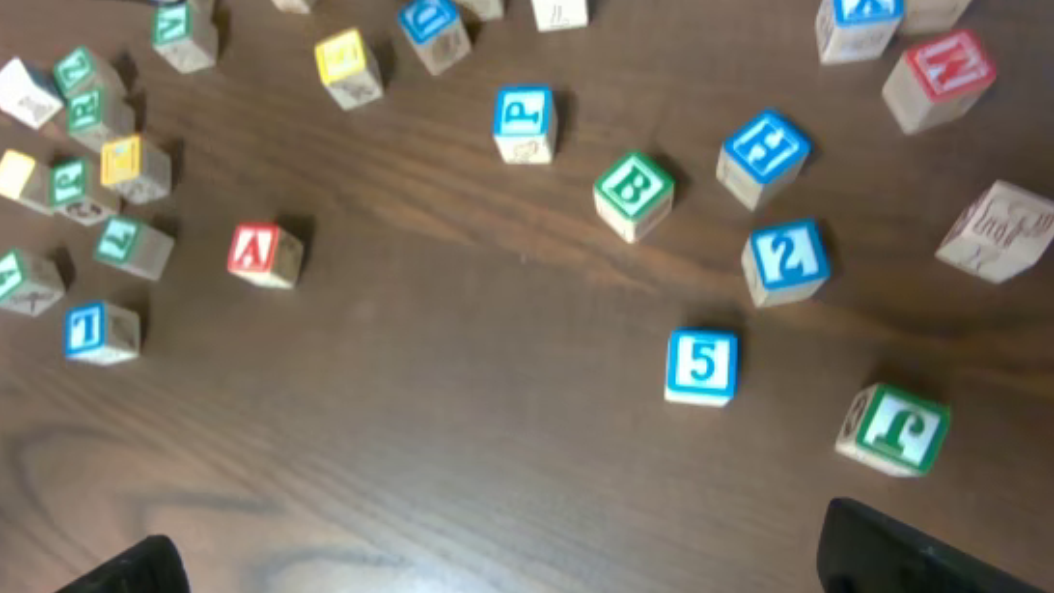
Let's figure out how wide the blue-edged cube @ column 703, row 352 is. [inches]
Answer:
1.2
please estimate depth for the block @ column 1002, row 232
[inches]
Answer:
10.6
